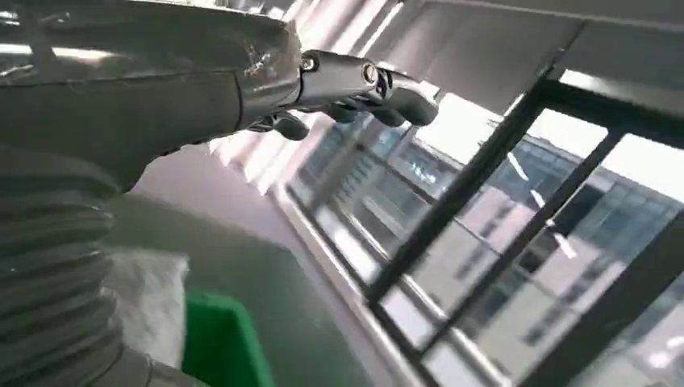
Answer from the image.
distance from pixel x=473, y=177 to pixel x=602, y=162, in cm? 71.7cm
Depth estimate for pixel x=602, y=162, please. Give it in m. 1.984m
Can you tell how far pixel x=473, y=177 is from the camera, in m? 2.371m
